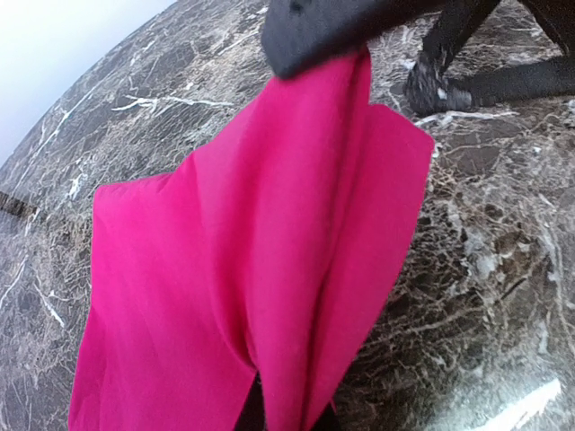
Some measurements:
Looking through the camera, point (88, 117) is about 31 cm away.
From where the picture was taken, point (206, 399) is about 14 cm away.
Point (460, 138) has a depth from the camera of 15 cm.
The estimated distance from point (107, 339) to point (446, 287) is 21 cm.
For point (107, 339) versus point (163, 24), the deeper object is point (163, 24).
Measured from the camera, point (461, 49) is 17 cm away.
